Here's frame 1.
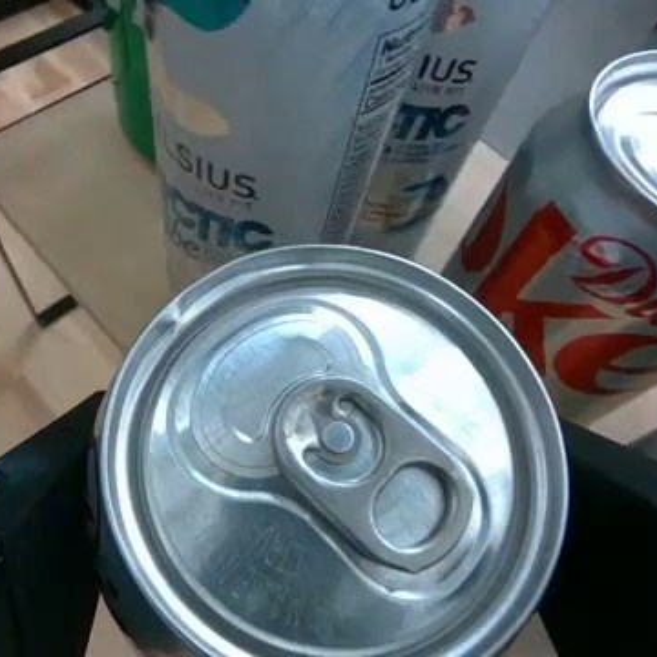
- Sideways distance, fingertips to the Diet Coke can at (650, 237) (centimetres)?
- I'd say 6.3 cm to the right.
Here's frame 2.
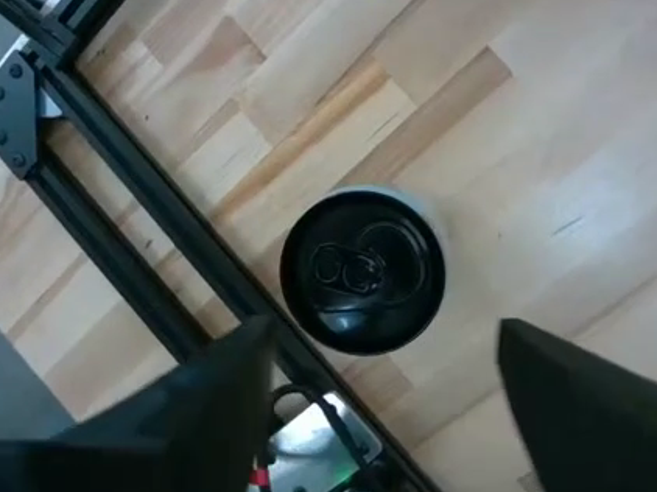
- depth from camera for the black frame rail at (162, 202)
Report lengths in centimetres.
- Roughly 32.6 cm.
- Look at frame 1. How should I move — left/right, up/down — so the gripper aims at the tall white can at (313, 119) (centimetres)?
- Slide 0.2 cm to the left and 5.2 cm up.
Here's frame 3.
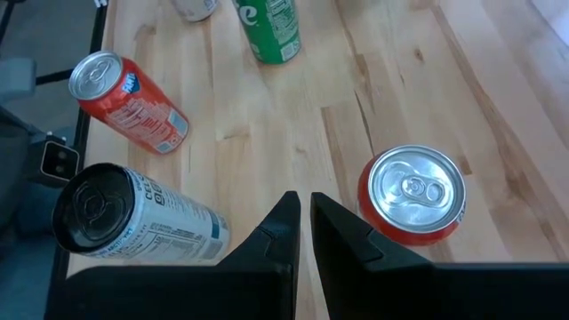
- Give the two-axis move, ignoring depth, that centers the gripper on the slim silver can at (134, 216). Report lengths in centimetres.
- Needs 9.7 cm to the left and 3.3 cm down to point at the slim silver can at (134, 216).
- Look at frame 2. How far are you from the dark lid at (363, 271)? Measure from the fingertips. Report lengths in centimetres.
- Estimated at 5.6 cm.
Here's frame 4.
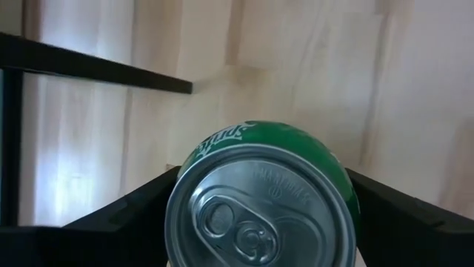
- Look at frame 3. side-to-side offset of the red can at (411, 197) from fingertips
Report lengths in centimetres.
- Probably 6.3 cm to the right.
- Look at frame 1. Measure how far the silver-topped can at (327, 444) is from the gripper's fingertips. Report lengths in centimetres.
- The silver-topped can at (327, 444) is 4.0 cm away.
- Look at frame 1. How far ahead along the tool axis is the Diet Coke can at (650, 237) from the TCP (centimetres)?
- Around 1.4 cm to go.
